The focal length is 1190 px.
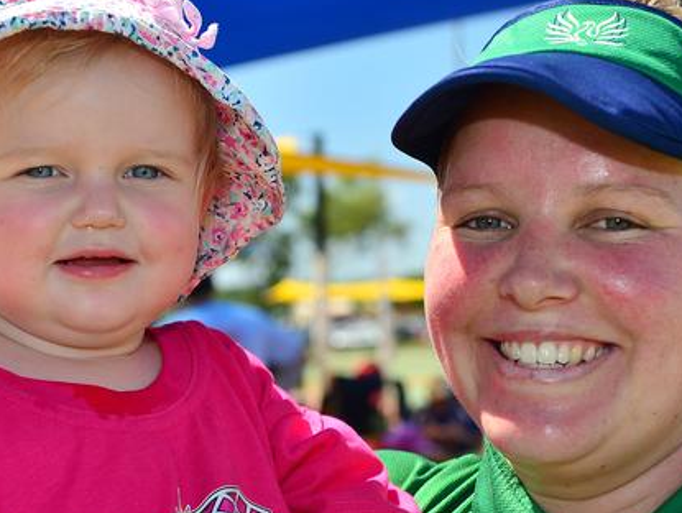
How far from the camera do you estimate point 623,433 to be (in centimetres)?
170

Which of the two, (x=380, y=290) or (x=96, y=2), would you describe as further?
(x=380, y=290)

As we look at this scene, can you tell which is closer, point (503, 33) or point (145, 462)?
point (145, 462)

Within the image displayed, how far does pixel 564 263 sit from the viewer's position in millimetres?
1671

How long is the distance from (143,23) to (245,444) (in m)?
0.61

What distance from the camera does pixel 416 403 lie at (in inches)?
727

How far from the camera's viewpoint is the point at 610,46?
1684mm

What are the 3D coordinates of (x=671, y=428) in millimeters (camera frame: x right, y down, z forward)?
(486, 253, 1743)

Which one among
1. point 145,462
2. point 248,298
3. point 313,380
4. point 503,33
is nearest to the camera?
point 145,462

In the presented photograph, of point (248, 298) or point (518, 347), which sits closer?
point (518, 347)

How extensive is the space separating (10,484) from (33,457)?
0.04 metres

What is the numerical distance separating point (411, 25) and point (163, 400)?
4.85 m

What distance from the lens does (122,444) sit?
156cm

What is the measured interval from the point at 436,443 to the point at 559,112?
221 inches

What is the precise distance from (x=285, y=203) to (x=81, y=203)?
0.57 metres

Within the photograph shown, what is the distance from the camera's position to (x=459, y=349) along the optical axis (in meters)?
1.83

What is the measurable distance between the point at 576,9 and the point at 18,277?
2.93ft

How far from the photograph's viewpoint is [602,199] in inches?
66.0

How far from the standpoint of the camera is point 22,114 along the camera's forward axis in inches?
62.2

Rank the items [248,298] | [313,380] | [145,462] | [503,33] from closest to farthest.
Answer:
1. [145,462]
2. [503,33]
3. [313,380]
4. [248,298]

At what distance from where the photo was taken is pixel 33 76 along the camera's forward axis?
1.59 m

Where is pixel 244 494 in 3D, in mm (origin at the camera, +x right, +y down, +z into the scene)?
(-137, 336, 1675)

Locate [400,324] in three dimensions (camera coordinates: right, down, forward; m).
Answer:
(2.72, 3.14, 54.67)
